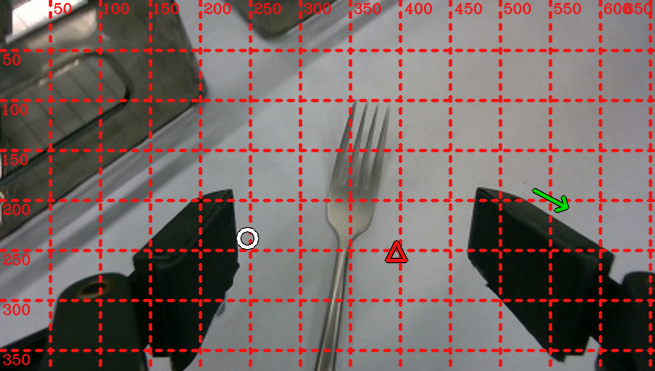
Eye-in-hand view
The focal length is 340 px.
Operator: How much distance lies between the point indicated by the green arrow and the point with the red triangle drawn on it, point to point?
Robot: About 96mm, straight-line.
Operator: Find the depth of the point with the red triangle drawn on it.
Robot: 161mm, roughly.
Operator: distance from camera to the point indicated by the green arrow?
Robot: Close to 175mm.
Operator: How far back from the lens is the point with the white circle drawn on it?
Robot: Around 158mm.
